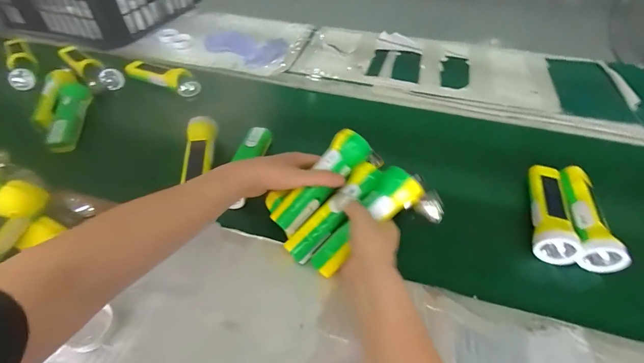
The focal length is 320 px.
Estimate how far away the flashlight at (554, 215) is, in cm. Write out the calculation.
Endpoints: (551, 167), (557, 265)
Physical span ≈ 15.1 cm
Span in pixels = √((557 − 551)² + (265 − 167)²) = 98 px
Distance from the camera = focal length × physical span ÷ span in pixels = 320 × 15.1 ÷ 98 = 49.3 cm
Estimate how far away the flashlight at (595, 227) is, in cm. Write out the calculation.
Endpoints: (561, 170), (616, 272)
Physical span ≈ 17.4 cm
Span in pixels = √((616 − 561)² + (272 − 170)²) = 116 px
Distance from the camera = focal length × physical span ÷ span in pixels = 320 × 17.4 ÷ 116 = 48.0 cm
